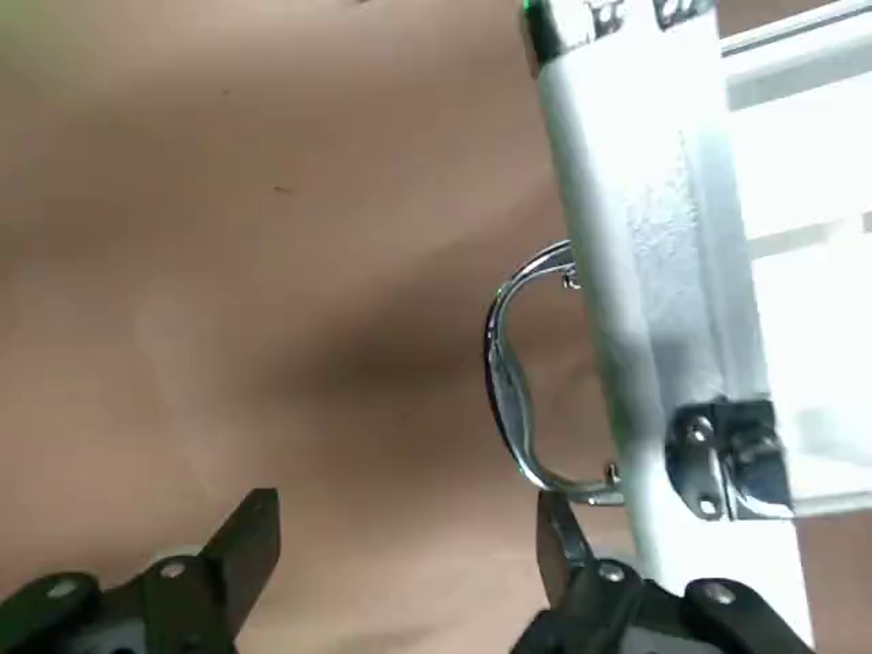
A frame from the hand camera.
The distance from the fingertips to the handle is 9.6 centimeters.
